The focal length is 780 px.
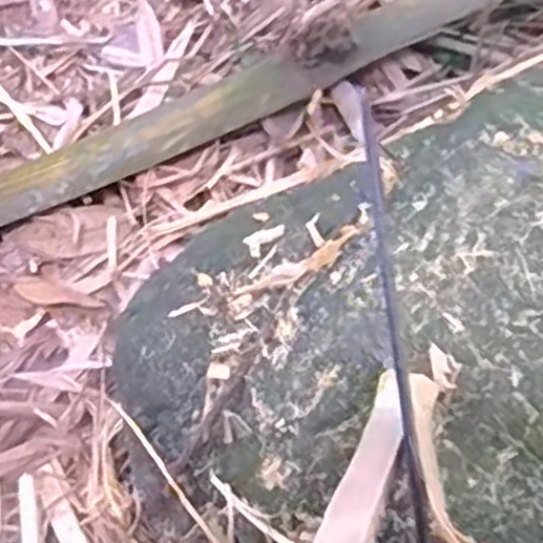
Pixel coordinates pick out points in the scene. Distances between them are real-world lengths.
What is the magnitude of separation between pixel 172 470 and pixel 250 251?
0.494 feet

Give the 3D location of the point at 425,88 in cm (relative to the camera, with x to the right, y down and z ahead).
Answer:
(16.5, -19.8, 86.4)

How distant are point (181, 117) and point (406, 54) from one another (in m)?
0.284

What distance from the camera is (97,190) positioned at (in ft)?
2.783

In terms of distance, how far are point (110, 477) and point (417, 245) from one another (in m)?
0.277

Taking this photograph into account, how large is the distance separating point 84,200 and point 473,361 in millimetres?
533

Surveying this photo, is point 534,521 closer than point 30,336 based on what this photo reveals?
Yes

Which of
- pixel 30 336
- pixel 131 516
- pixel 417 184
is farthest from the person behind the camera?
pixel 30 336

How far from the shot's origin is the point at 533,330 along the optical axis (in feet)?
1.404

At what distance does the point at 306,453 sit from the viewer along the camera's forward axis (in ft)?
1.464

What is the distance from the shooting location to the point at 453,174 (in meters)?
0.478

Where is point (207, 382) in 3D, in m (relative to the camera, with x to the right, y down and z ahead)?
(-0.041, 0.070, 0.489)

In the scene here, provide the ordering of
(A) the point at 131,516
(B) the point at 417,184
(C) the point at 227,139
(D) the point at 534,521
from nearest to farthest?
1. (D) the point at 534,521
2. (B) the point at 417,184
3. (A) the point at 131,516
4. (C) the point at 227,139

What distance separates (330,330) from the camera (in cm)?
45.0

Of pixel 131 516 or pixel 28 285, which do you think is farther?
pixel 28 285

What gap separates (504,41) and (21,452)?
0.719m

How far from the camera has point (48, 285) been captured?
2.629 ft

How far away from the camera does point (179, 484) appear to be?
0.498m

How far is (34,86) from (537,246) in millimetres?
757

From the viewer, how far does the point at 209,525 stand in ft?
1.636

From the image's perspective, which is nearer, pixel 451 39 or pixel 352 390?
pixel 352 390

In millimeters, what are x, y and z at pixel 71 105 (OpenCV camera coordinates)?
(-246, -204, 939)

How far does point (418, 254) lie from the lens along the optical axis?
0.453 metres
